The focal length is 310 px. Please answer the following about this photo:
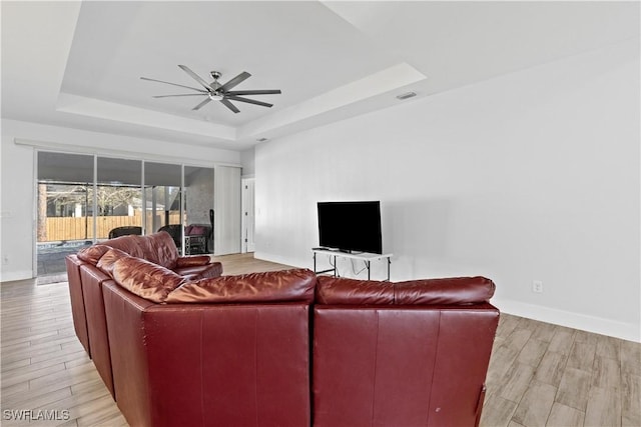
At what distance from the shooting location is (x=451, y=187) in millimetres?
4000

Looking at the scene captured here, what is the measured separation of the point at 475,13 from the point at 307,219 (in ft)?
14.0

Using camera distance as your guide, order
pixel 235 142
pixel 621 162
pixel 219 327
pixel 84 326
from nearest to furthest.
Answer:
1. pixel 219 327
2. pixel 84 326
3. pixel 621 162
4. pixel 235 142

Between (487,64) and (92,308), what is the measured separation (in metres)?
4.06

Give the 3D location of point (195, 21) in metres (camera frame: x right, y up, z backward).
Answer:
(-1.16, 1.79, -2.92)

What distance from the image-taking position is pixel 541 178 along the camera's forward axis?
3.30 metres

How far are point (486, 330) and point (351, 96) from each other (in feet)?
12.5

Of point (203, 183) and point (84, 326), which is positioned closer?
point (84, 326)

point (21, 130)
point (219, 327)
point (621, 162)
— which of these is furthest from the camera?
point (21, 130)

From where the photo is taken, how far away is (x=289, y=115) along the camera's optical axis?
5.48m

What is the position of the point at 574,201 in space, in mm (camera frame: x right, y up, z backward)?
(2514, 119, -3109)

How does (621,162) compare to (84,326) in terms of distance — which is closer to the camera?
(84,326)

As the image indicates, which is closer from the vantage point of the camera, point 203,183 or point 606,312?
point 606,312

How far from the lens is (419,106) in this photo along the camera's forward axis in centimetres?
431

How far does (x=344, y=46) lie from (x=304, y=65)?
2.12 ft

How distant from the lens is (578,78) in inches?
122

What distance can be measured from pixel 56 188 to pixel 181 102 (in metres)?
2.80

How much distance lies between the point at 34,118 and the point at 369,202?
18.0 feet

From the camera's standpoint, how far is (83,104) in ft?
16.1

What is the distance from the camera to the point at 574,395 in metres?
2.03

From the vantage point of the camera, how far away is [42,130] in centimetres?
538

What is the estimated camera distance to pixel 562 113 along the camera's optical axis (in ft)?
10.4

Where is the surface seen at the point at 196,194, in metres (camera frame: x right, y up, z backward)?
(-2.91, 0.45, -7.40)
